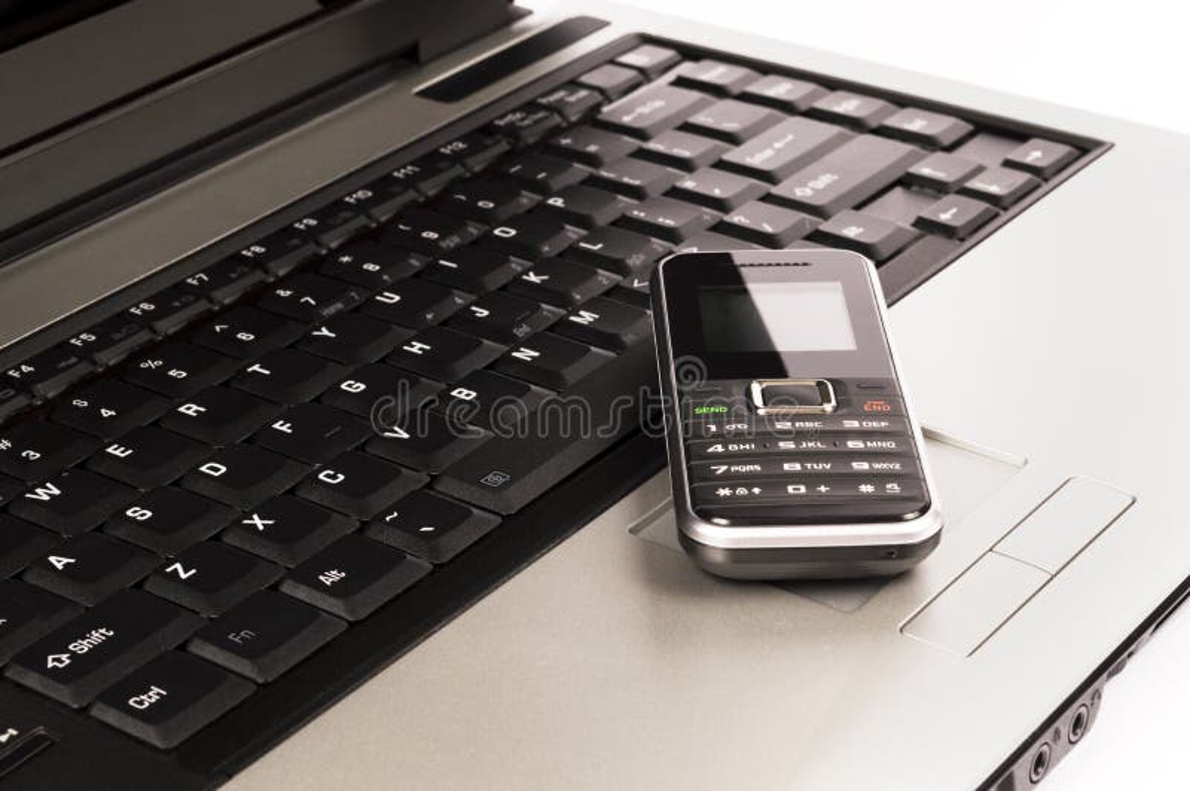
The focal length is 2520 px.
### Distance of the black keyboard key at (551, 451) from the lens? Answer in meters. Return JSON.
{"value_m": 0.448}

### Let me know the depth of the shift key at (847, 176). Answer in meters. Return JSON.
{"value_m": 0.529}

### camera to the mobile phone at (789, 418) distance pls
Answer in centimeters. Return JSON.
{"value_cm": 43.9}

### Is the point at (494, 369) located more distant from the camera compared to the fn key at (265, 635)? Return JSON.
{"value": true}

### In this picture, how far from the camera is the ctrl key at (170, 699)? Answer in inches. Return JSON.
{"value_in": 15.5}

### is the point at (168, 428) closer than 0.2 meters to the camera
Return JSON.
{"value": false}

